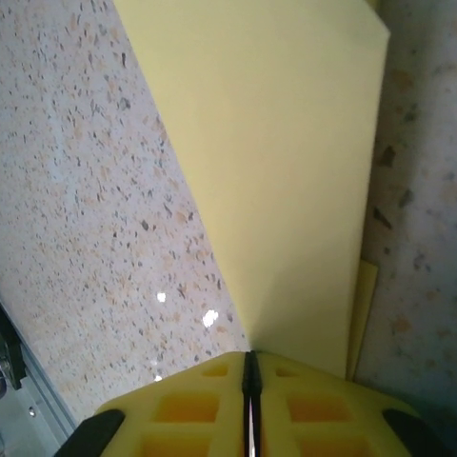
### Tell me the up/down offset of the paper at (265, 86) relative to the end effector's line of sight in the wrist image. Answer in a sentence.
In the eye-in-hand camera, the up/down gap between the gripper's aim and the paper at (265, 86) is 7 centimetres up.

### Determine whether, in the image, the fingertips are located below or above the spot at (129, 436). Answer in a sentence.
The fingertips appear above the spot at (129, 436) in the image.

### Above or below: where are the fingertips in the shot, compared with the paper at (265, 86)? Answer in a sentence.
In the shot, the fingertips are below the paper at (265, 86).

